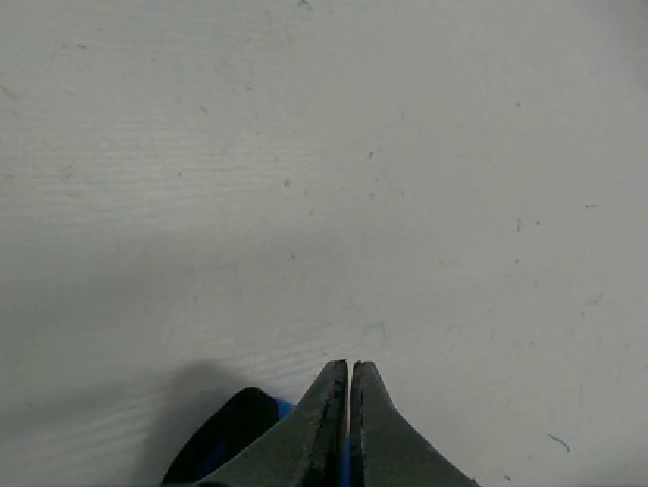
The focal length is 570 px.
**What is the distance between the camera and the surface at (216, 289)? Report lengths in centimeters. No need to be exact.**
approx. 23 cm

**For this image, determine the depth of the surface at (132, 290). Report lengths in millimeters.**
approx. 219 mm

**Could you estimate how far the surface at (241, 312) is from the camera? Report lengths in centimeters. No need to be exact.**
approx. 24 cm

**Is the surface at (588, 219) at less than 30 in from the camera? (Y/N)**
Y

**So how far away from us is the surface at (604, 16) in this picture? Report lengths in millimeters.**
approx. 343 mm

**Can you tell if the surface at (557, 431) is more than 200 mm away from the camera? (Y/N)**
Y

